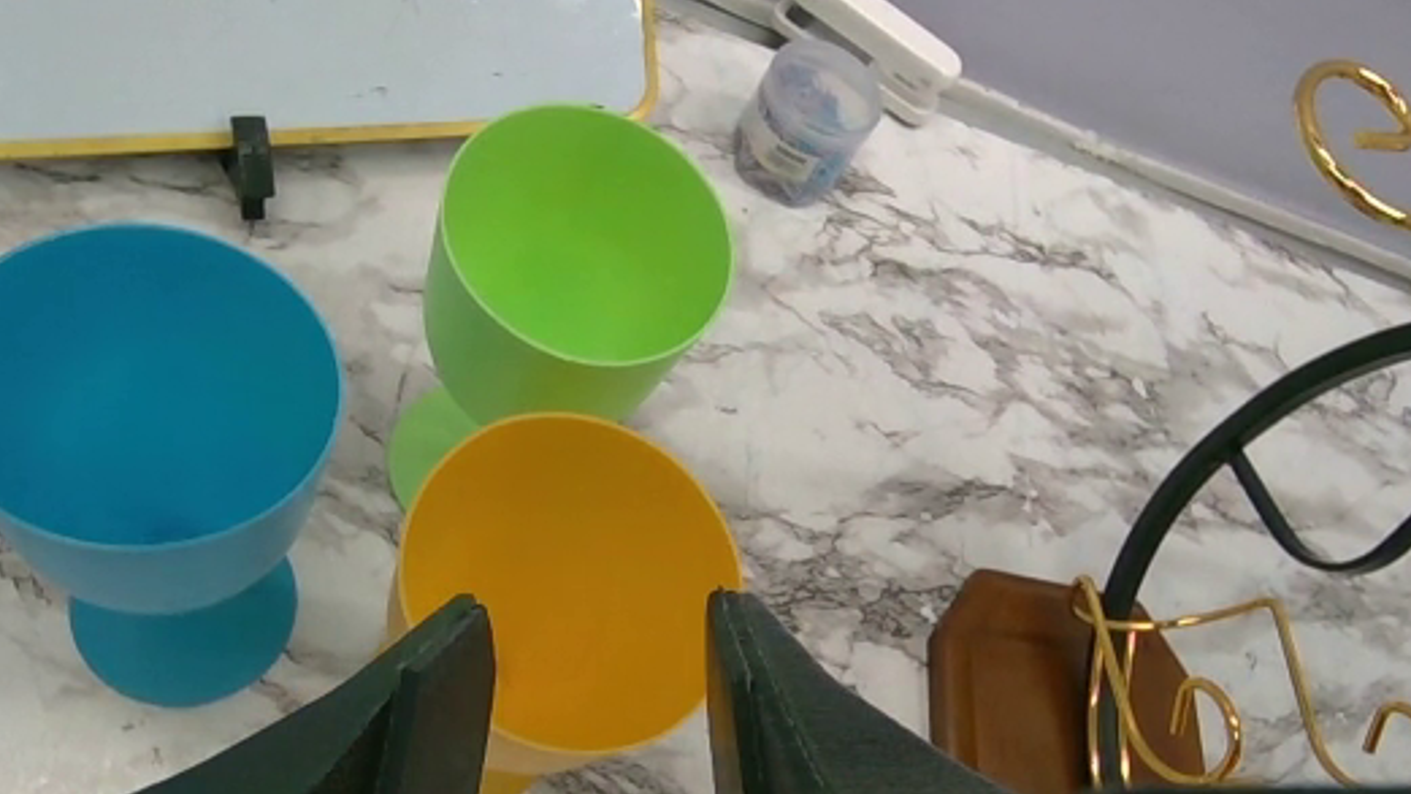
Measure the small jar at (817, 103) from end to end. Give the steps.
True size ≈ 7.6 cm
Endpoints: (767, 194), (846, 52)
Size in the image = √((846 − 767)² + (194 − 52)²) = 162 px
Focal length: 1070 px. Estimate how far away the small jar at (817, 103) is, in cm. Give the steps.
Depth = focal length × true size ÷ size in the image = 1070 × 7.6 ÷ 162 = 50.2 cm
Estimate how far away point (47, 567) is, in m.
0.23
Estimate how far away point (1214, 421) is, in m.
0.58
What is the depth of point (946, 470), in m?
0.51
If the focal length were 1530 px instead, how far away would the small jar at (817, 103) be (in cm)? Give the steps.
Depth = focal length × true size ÷ size in the image = 1530 × 7.6 ÷ 162 = 71.8 cm
